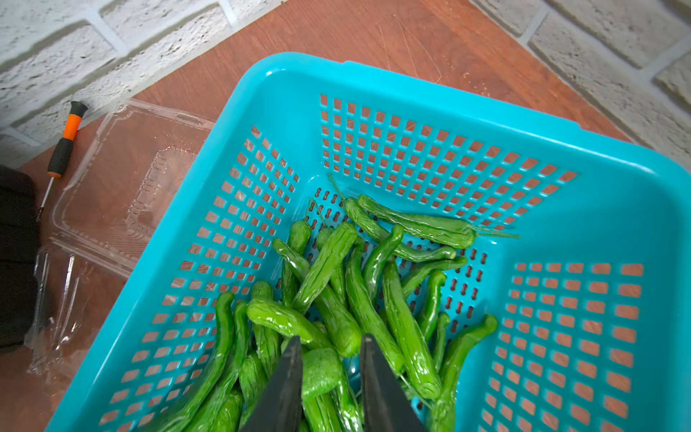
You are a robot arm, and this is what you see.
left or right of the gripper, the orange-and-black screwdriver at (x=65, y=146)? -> Left.
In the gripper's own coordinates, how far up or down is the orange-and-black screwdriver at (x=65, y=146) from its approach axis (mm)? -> 27 mm up.
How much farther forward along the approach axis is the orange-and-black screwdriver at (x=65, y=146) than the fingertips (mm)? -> 228 mm.
